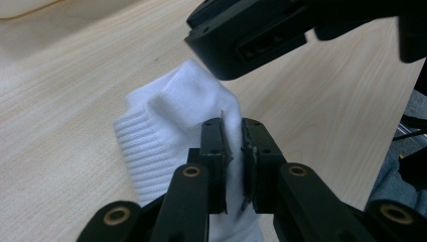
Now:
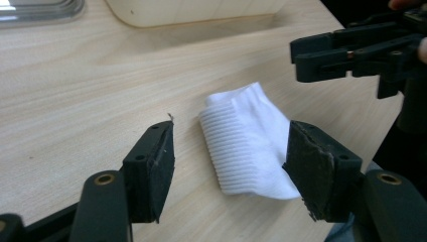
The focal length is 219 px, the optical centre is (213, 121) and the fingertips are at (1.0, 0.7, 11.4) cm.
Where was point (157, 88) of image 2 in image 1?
[53, 107]
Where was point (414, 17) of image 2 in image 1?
out of view
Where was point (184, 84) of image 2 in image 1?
[98, 86]
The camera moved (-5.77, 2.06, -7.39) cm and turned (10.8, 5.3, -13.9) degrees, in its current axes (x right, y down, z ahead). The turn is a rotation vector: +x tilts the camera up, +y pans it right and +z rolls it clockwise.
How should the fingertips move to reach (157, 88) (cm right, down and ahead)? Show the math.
In image 1: (53, 107)
Lens distortion: small
Corrected for the turn = (53, 107) rotated by (-10.8, -5.3, 13.9) degrees = (26, 105)
Parallax in x = 26 - 157 = -131 px
Pixels from centre = 26 - 213 = -187 px
Depth = (focal length · move right - pixels from centre · move ahead) / parallax = (219 · (-5.77) - (-187) · (-7.39)) / (-131) = (-1263.63 - 1381.93) / (-131) = -2645.56 / (-131) = 20.2 cm
Right of the camera = (x - centre x) · depth / focal length = (157 - 213) · 20.2 / 219 = -5.2 cm
Down from the camera = (y - centre y) · depth / focal length = (88 - 121) · 20.2 / 219 = -3.0 cm
Offset = (right, down, depth) - fingertips = (-5.2, -3.0, 20.2) - (1.0, 0.7, 11.4) = (-6.2, -3.7, 8.8) cm
Would closing now pinch that exact spot? no
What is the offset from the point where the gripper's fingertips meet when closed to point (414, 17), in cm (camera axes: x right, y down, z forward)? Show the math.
In image 1: out of view, so can't triangulate
Estimated depth ≈ 17.6 cm
Right of the camera = (x - centre x) · depth / focal length = (414 - 213) · 17.6 / 219 = 16.2 cm
Down from the camera = (y - centre y) · depth / focal length = (17 - 121) · 17.6 / 219 = -8.4 cm
Offset = (right, down, depth) - fingertips = (16.2, -8.4, 17.6) - (1.0, 0.7, 11.4) = (15.2, -9.1, 6.2) cm
Would closing now pinch that exact spot? no
